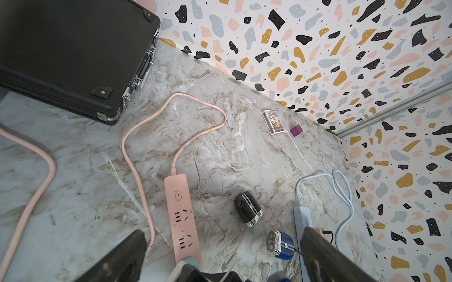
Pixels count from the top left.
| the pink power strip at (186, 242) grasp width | 0.045 m |
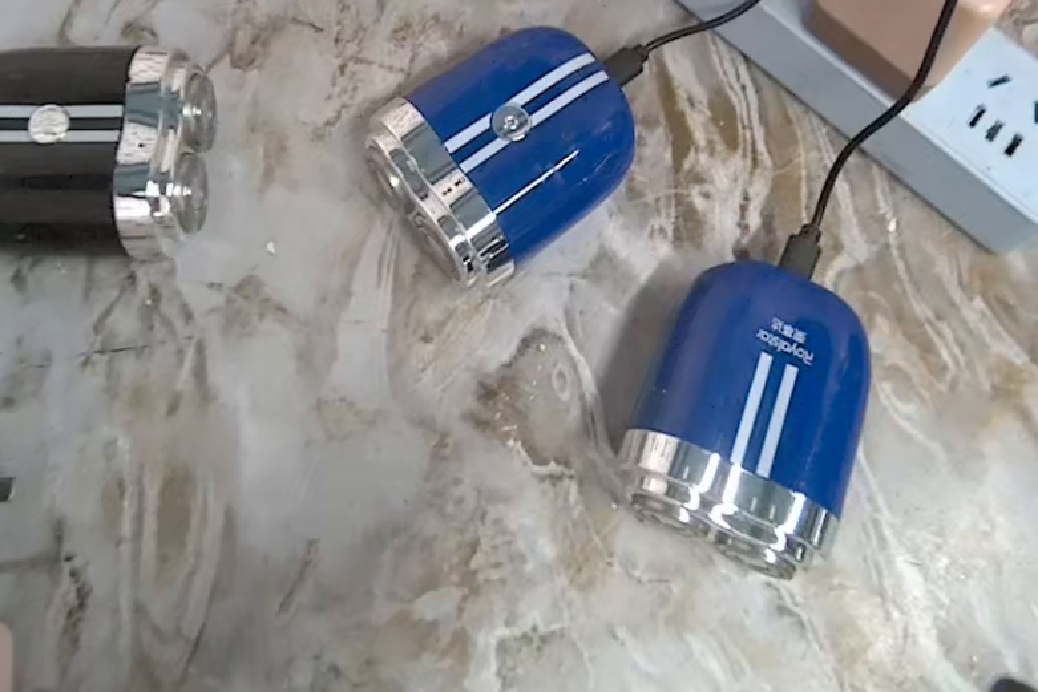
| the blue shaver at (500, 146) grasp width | 0.068 m |
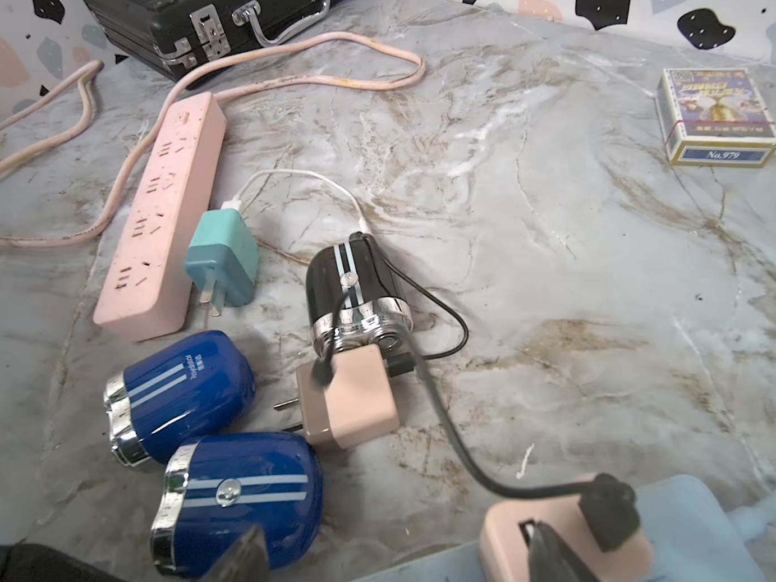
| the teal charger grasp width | 0.049 m |
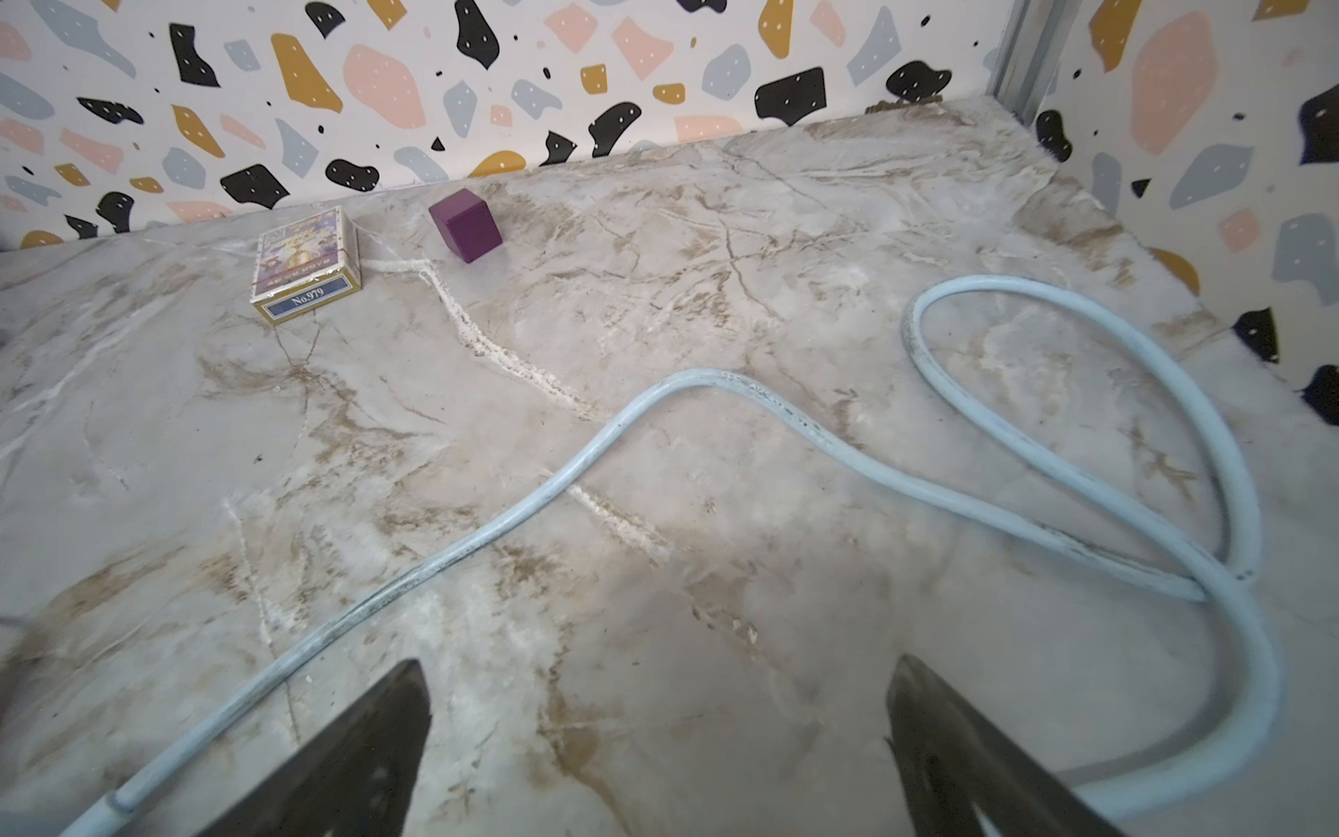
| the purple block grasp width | 0.033 m |
